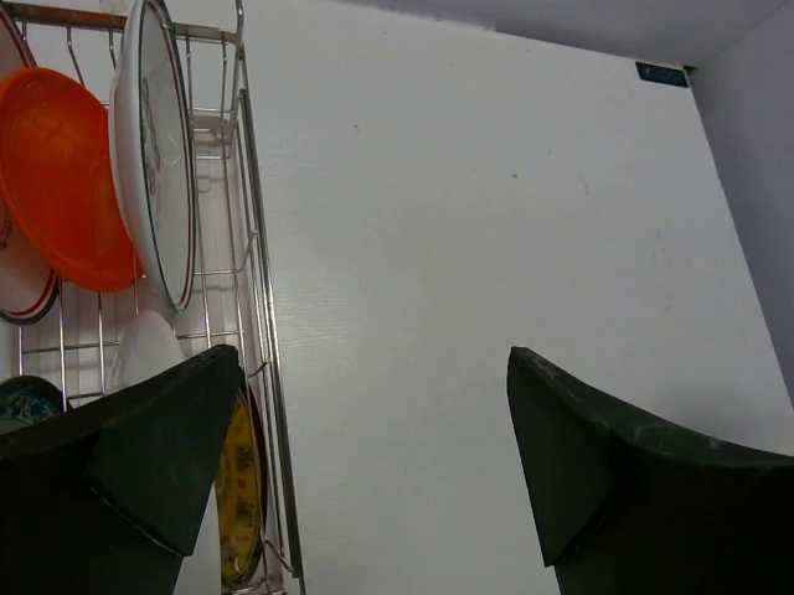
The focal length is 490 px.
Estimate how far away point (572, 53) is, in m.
0.70
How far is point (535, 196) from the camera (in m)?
0.60
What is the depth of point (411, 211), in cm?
53.6
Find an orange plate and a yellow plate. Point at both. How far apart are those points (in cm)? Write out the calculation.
Orange plate: at (68, 174), depth ≈ 32.3 cm
Yellow plate: at (238, 496), depth ≈ 36.1 cm
Difference in the image plane ≈ 25.2 cm
Depth difference = 36.1 − 32.3 = 3.8 cm
Straight-line distance = √(difference in the image plane² + depth difference²) = √(25.2² + 3.8²) = 25.5 cm
